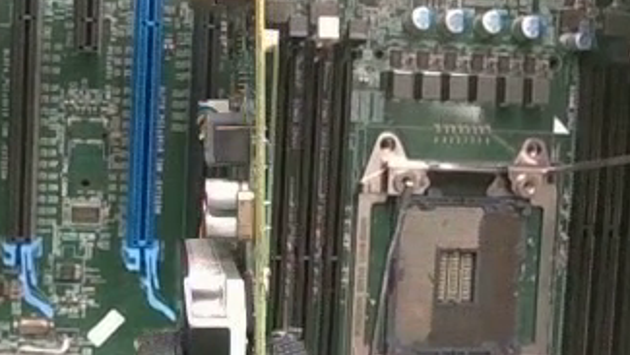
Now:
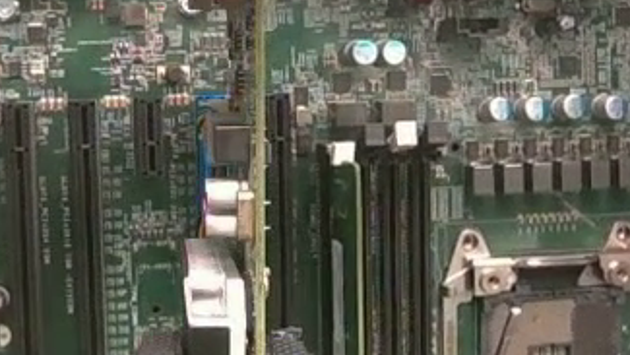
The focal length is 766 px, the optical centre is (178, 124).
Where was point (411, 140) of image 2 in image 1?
[333, 34]
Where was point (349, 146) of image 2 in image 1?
[274, 34]
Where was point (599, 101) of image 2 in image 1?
[518, 22]
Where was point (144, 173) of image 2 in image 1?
[80, 48]
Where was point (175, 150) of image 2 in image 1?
[113, 33]
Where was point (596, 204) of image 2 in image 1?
[510, 120]
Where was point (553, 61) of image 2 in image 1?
out of view
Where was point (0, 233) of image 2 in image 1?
out of view
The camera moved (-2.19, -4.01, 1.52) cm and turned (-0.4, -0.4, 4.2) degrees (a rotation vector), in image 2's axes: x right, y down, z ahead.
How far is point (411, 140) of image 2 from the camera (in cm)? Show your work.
Same point in image 1: (333, 34)
Lens distortion: small
With the camera's turn undone = (333, 34) rotated by (0.4, 0.4, -4.2) degrees = (331, 17)
Disparity in y = 17 − 140 = -123 px
Pixels from centre = 17 − 124 = -107 px
Depth = (focal length × move down − pixels from centre × move ahead) / disparity = (766 × (-4.01) − (-107) × 1.52) / (-123) = (-3071.66 − (-162.64)) / (-123) = -2909.02 / (-123) = 23.7 cm
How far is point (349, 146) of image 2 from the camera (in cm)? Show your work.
Same point in image 1: (274, 34)
Lens distortion: small
With the camera's turn undone = (274, 34) rotated by (0.4, 0.4, -4.2) degrees = (272, 21)
Disparity in y = 21 − 146 = -125 px
Pixels from centre = 21 − 124 = -103 px
Depth = (focal length × move down − pixels from centre × move ahead) / disparity = (766 × (-4.01) − (-103) × 1.52) / (-125) = (-3071.66 − (-156.56)) / (-125) = -2915.1 / (-125) = 23.3 cm
